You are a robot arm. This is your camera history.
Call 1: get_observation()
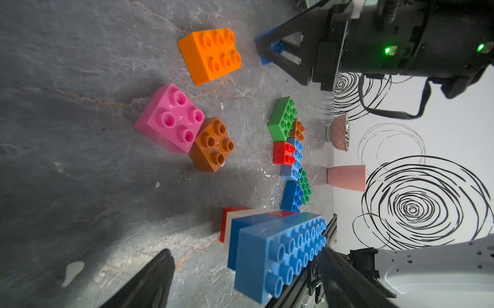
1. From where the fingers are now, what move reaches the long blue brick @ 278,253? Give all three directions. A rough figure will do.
2 centimeters right / 0 centimeters up / 0 centimeters back
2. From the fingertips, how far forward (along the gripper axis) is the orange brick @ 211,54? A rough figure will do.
about 9 centimeters
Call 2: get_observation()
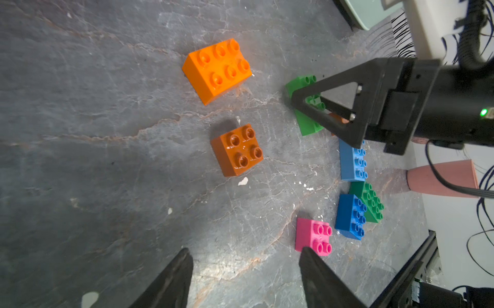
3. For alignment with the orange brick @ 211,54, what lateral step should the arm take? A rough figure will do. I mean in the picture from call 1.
3 centimeters left
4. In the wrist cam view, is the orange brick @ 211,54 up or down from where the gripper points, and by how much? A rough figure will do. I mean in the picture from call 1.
9 centimeters up
